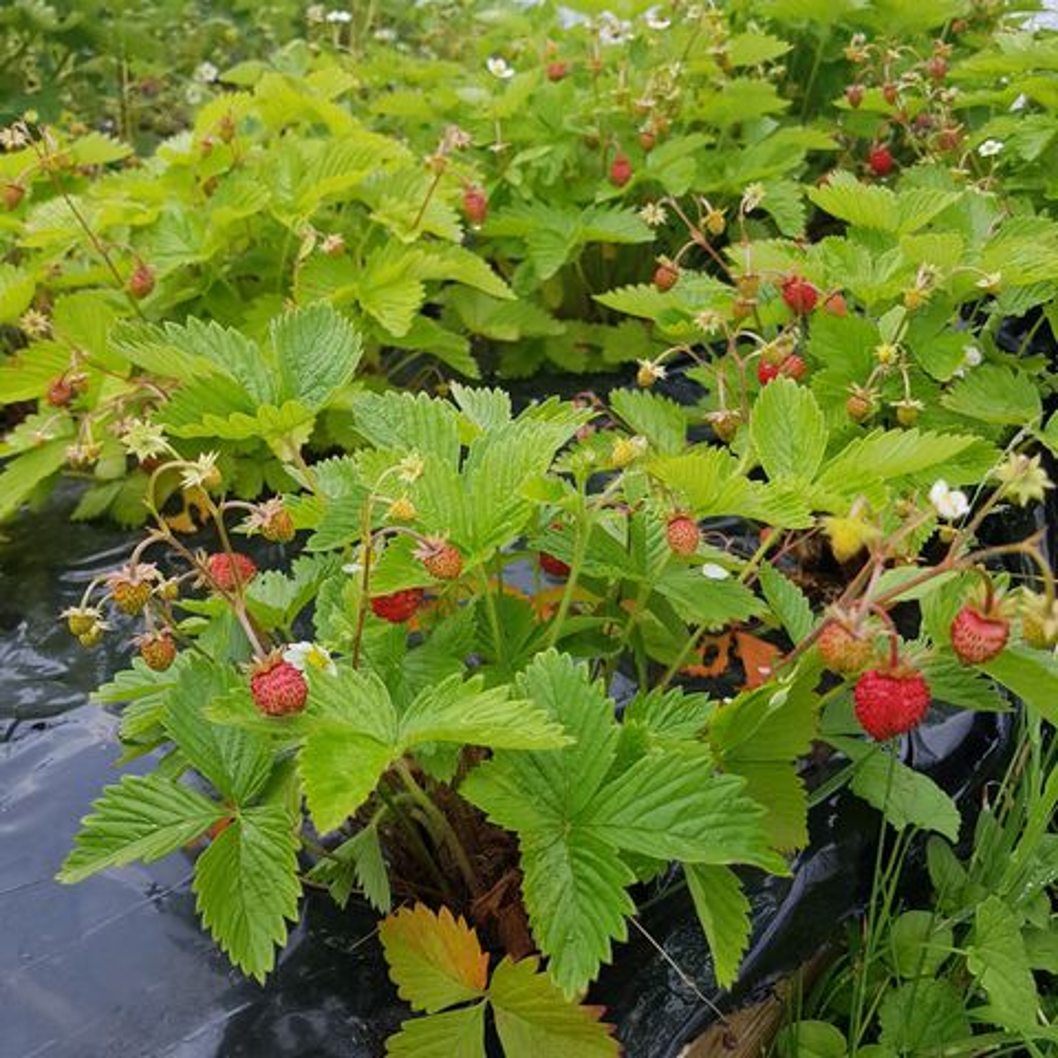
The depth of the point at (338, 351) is 48.6 centimetres.
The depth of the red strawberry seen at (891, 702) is 38.3 centimetres.
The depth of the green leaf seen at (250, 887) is 41.2 centimetres.
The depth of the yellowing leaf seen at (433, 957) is 45.3 centimetres.
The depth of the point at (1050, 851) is 53.6 centimetres.
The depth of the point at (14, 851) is 54.9 centimetres.
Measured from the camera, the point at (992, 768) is 58.7 centimetres away.
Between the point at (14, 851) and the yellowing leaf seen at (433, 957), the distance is 16.8 centimetres.
